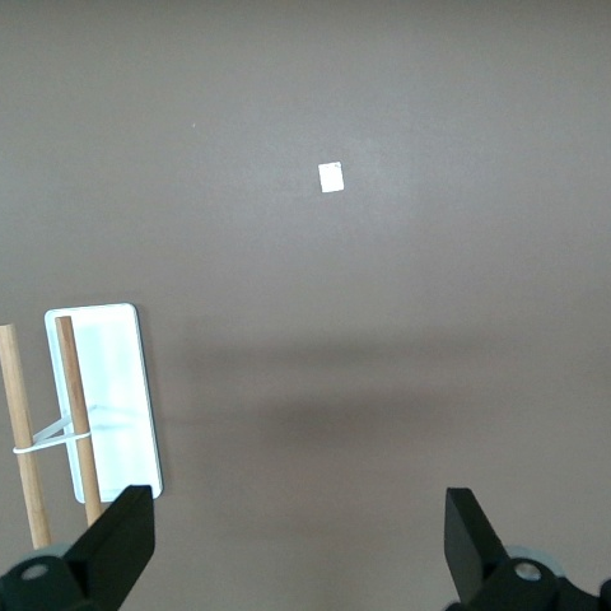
[request] Calculate the tool-frame translation, excluding approach, that aligns the gripper with the small white tag at (330, 171).
[reply] Right: 0.7cm / up: 18.2cm.
[request] If we only count the gripper's forward direction, how far is the small white tag at (330, 171) from the fingertips?
[reply] ~39.6cm.
